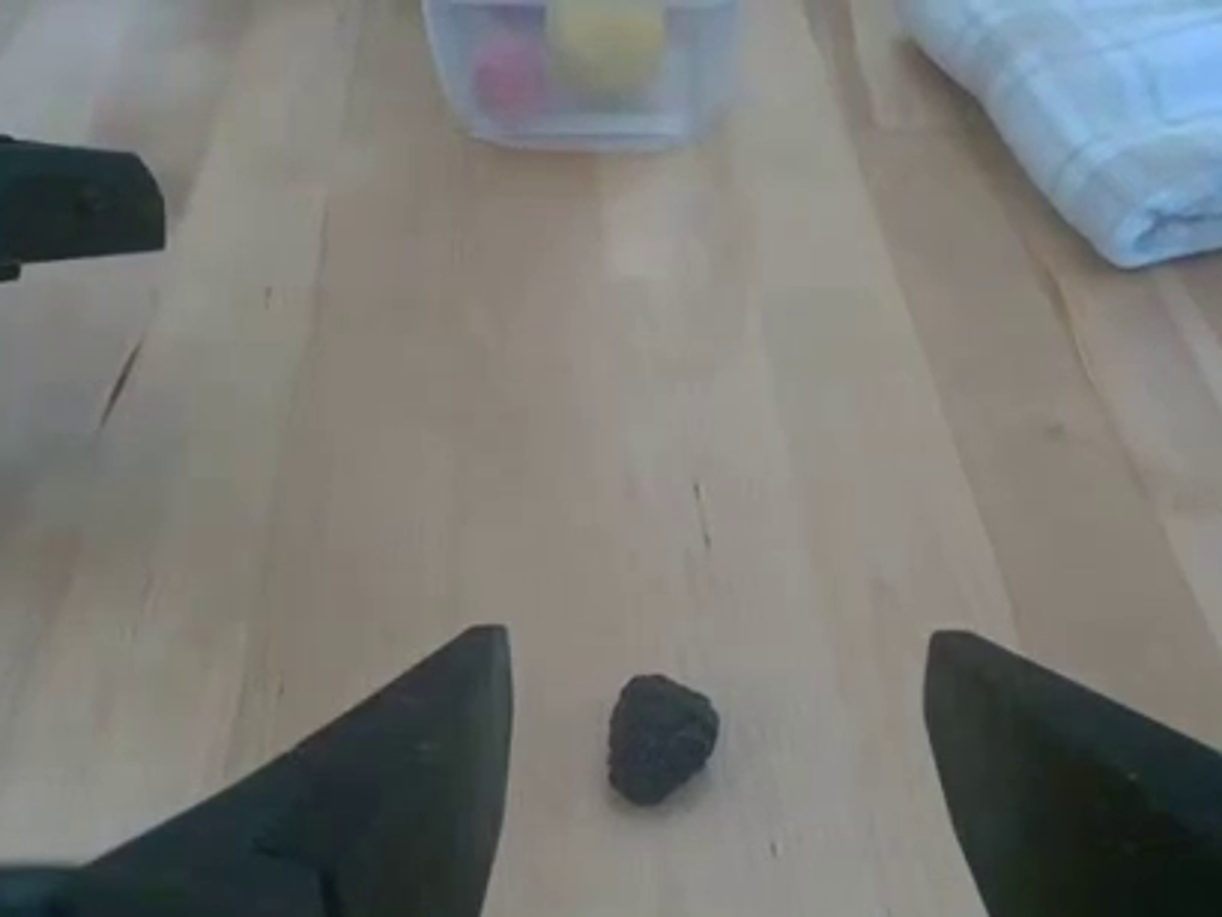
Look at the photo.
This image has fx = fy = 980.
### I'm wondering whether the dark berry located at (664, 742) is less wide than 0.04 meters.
Yep

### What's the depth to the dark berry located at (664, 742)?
~20.8 centimeters

